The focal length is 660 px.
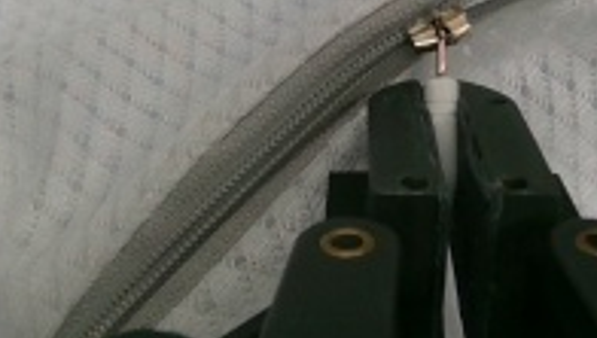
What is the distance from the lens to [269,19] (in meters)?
0.129

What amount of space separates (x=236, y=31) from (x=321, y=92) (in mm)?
29

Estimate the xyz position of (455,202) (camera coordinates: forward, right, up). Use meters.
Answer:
(0.090, 0.022, -0.005)

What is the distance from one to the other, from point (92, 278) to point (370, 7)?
6.1 cm

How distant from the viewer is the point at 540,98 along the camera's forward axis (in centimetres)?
12.9

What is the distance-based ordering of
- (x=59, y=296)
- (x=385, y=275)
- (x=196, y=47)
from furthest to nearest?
(x=196, y=47)
(x=59, y=296)
(x=385, y=275)

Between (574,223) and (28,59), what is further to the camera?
(28,59)

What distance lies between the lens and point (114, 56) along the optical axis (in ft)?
0.412

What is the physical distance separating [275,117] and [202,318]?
3.2cm

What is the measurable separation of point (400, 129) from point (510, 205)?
0.021 m

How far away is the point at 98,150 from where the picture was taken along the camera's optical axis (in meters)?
0.114

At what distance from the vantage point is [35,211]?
0.358ft

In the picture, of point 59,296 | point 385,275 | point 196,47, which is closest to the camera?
point 385,275

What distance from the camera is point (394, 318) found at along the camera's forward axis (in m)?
0.062

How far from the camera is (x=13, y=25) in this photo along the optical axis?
135mm

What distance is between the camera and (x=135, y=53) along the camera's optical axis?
4.95 inches

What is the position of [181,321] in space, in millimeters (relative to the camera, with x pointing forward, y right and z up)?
(104, -17, -22)

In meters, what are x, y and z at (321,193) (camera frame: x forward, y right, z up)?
(0.111, 0.004, -0.004)

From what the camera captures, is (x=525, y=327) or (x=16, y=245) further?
(x=16, y=245)

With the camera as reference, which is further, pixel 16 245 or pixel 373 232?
pixel 16 245

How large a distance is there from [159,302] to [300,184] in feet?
0.094

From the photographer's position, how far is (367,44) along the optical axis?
0.356 ft

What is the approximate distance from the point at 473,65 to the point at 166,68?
59 millimetres
